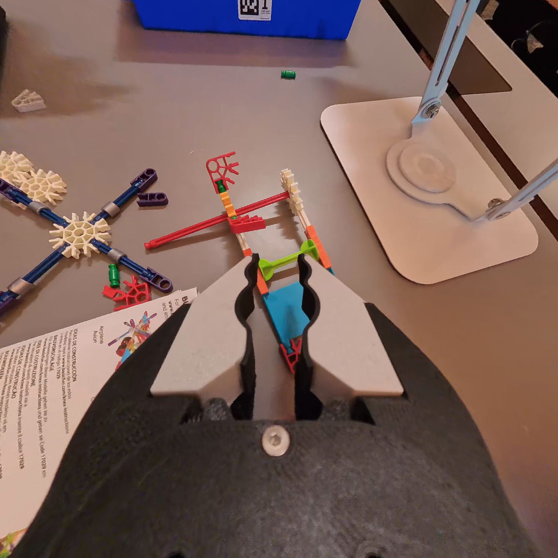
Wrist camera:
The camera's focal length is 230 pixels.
depth to the purple clip at (152, 199) (millimeters): 203
the point at (91, 266) farther than the point at (282, 443) by (millimeters): 124
camera range to the white snowflake hub at (79, 231) (millimeters): 177
3D distance between the printed booklet at (60, 377) and the green peg at (288, 74) (millimeters): 360
closest between the bench at (181, 114) and the printed booklet at (60, 377): printed booklet
the green peg at (288, 74) distance from viewpoint (millimeters): 280
the point at (238, 179) camera range (millimeters): 222
